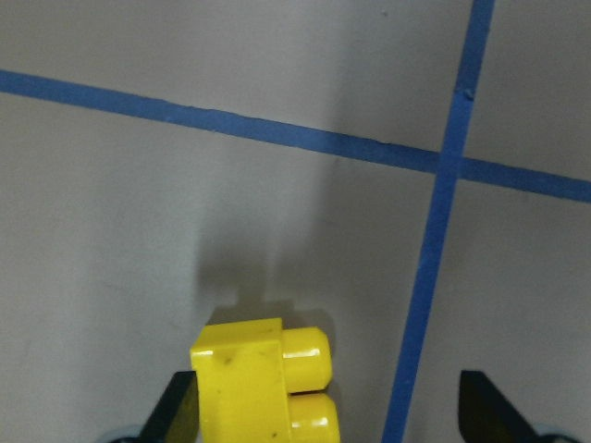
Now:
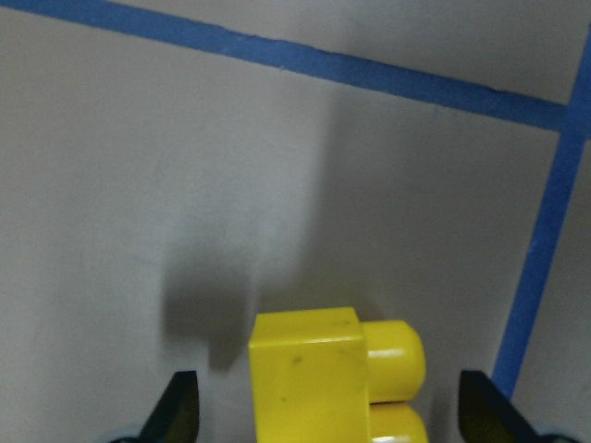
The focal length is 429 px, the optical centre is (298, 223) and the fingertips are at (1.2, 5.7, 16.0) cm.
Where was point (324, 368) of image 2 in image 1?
[249, 366]
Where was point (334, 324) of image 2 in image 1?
[259, 331]
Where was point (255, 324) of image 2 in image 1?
[200, 334]
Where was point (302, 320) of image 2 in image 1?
[236, 329]
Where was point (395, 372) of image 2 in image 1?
[308, 367]
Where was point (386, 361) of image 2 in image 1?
[300, 359]
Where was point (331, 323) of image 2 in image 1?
[257, 331]
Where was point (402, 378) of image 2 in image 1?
[314, 372]
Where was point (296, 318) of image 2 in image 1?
[232, 328]
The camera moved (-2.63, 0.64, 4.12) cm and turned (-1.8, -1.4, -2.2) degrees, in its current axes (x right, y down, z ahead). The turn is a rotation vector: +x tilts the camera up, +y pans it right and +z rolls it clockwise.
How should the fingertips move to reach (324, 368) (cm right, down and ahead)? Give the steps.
Same point in image 1: (249, 366)
Lens distortion: small
With the camera's turn undone = (249, 366) rotated by (1.8, 1.4, 2.2) degrees = (255, 349)
Parallax in x = 255 − 324 = -69 px
Pixels from centre = 255 − 298 = -43 px
Depth = (focal length × move right − pixels from centre × move ahead) ÷ parallax = (429 × (-2.63) − (-43) × 4.12) ÷ (-69) = (-1128.27 − (-177.16)) ÷ (-69) = -951.11 ÷ (-69) = 13.8 cm
Right of the camera = (x − centre x) × depth ÷ focal length = (324 − 298) × 13.8 ÷ 429 = 0.8 cm
Down from the camera = (y − centre y) × depth ÷ focal length = (368 − 223) × 13.8 ÷ 429 = 4.7 cm
From the fingertips = (right, down, depth) − fingertips = (0.8, 4.7, 13.8) − (1.2, 5.7, 16.0) = (-0.4, -1.0, -2.2) cm
Is that point where the fingertips would close? maybe
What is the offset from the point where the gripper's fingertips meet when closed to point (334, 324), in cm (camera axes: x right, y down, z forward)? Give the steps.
Same point in image 1: (259, 331)
Lens distortion: small
With the camera's turn undone = (259, 331) rotated by (1.8, 1.4, 2.2) degrees = (266, 315)
Parallax in x = 266 − 334 = -68 px
Pixels from centre = 266 − 298 = -32 px
Depth = (focal length × move right − pixels from centre × move ahead) ÷ parallax = (429 × (-2.63) − (-32) × 4.12) ÷ (-68) = (-1128.27 − (-131.84)) ÷ (-68) = -996.43 ÷ (-68) = 14.7 cm
Right of the camera = (x − centre x) × depth ÷ focal length = (334 − 298) × 14.7 ÷ 429 = 1.2 cm
Down from the camera = (y − centre y) × depth ÷ focal length = (324 − 223) × 14.7 ÷ 429 = 3.5 cm
From the fingertips = (right, down, depth) − fingertips = (1.2, 3.5, 14.7) − (1.2, 5.7, 16.0) = (0.0, -2.2, -1.3) cm
Is that point where the fingertips would close? no
